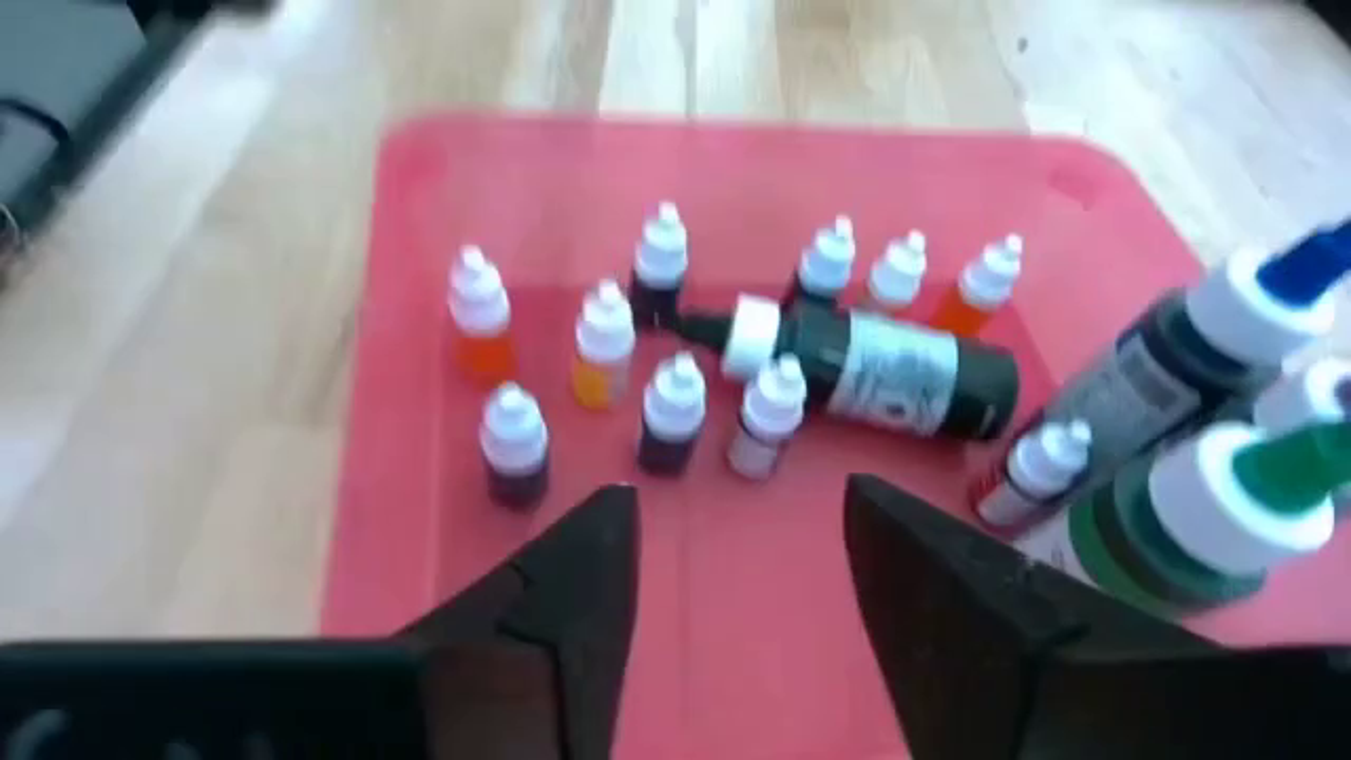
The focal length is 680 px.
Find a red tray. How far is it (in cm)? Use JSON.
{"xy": [752, 685], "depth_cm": 18.8}
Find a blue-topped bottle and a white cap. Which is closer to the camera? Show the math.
Blue-topped bottle: pixel (1204, 349), depth ≈ 17.3 cm
White cap: pixel (480, 307), depth ≈ 19.6 cm
Compare the depths: 17.3 < 19.6
Closer to the camera: blue-topped bottle
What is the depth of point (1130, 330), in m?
0.192
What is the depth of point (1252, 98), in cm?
42.9
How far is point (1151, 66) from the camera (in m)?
0.432
